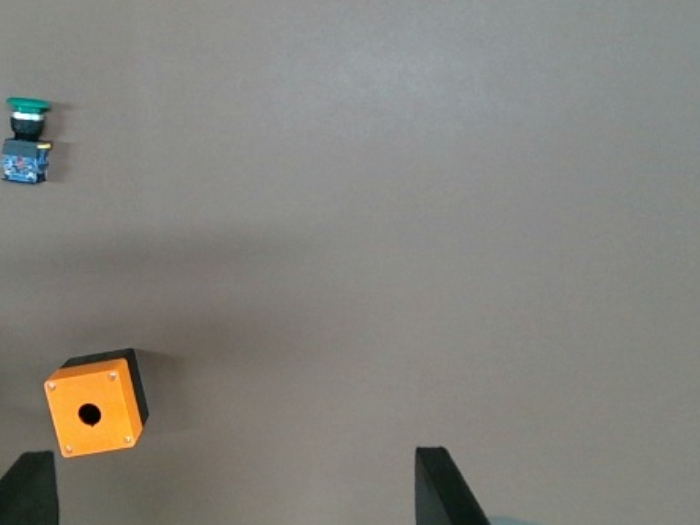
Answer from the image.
how far is the hand from the orange box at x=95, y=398 at the finger tips 0.443 metres
